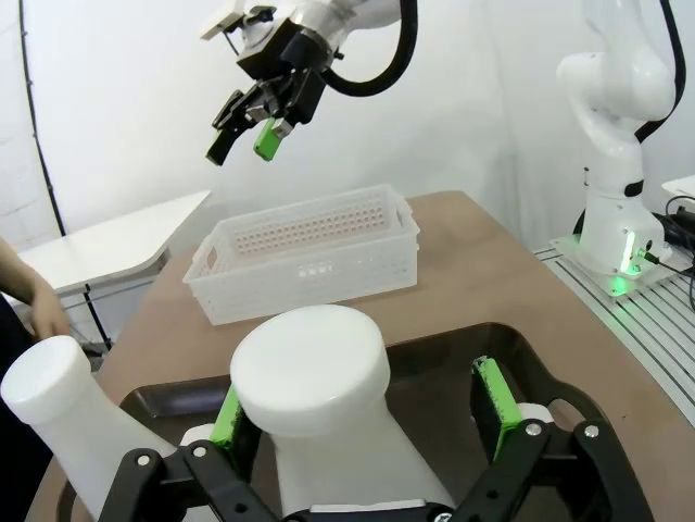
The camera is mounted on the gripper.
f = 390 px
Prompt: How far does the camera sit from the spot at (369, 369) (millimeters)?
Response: 119 millimeters

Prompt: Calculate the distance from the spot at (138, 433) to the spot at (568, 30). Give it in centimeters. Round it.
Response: 166 centimeters

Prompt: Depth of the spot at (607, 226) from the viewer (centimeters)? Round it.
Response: 59 centimeters

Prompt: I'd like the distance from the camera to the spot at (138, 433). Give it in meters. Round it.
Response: 0.18 meters

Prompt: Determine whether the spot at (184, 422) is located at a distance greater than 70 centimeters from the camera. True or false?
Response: false

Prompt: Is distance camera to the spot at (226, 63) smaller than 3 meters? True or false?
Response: true

